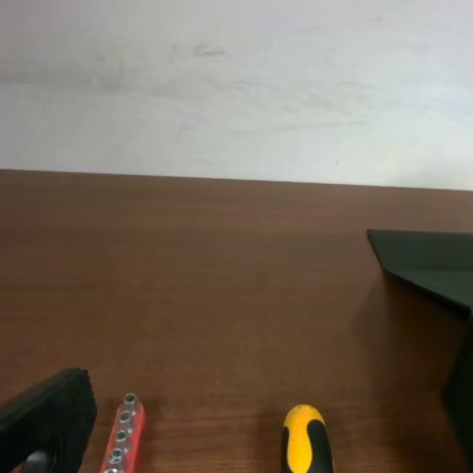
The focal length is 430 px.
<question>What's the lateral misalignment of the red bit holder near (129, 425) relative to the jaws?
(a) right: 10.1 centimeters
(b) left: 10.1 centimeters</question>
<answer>b</answer>
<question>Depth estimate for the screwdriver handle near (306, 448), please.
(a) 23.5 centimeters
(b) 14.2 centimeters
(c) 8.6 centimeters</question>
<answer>a</answer>
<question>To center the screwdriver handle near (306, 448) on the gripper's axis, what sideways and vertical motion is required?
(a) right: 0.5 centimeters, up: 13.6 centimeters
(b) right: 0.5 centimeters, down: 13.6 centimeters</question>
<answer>b</answer>
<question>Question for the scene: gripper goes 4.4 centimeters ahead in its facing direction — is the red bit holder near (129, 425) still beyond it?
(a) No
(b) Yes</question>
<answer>b</answer>
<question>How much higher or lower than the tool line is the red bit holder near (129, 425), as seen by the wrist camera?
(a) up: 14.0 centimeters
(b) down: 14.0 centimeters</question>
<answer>b</answer>
